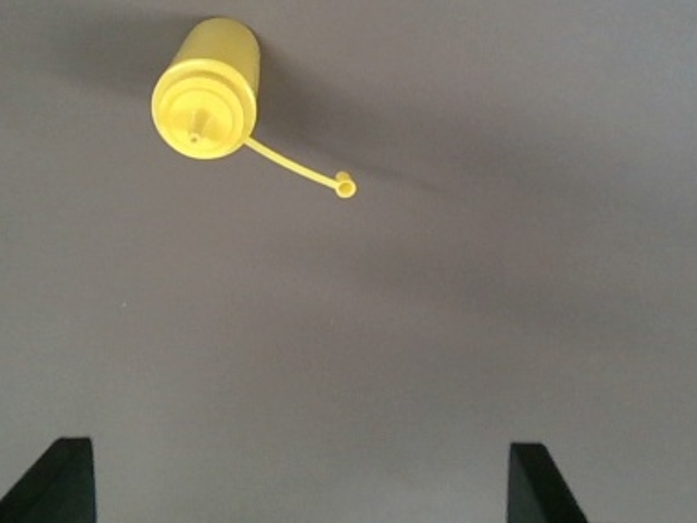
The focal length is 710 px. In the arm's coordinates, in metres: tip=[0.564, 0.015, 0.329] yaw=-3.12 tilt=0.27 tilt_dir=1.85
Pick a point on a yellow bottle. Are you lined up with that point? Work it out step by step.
Yellow bottle: pixel (205, 96)
Going straight down, the gripper lands at: (295, 108)
Error right in the picture ≈ -0.038 m
Error up in the picture ≈ 0.045 m
Picture right, in the arm's axes = (cos(yaw), sin(yaw)) = (cos(-3.12), sin(-3.12)) = (-1.000, -0.022)
Picture up, in the arm's axes = (-sin(yaw), cos(yaw)) = (0.022, -1.000)
Move = error right * picture right + error up * picture up = -0.038 * (-1.000, -0.022) + 0.045 * (0.022, -1.000) = (0.039, -0.044) m
New position = tip + move = (0.564, 0.015) + (0.039, -0.044) = (0.603, -0.029) m
Distance to move = sqrt(0.039^2 + (-0.044)^2) = 0.059 m
Lined up (within 0.02 m)? 0.059 >= 0.02, so no
